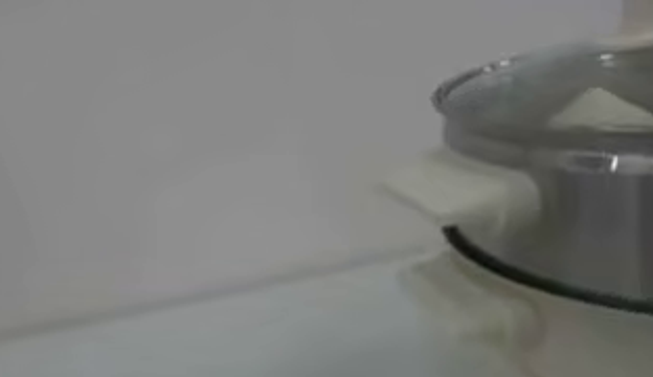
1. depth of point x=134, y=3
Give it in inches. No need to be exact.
25 inches
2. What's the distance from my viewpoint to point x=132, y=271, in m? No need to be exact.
0.68 metres
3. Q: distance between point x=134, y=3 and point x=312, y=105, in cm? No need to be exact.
19 centimetres
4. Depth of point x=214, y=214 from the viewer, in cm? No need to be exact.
69 centimetres
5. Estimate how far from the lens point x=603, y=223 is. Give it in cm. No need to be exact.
28 centimetres
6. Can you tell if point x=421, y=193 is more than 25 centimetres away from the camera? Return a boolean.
true
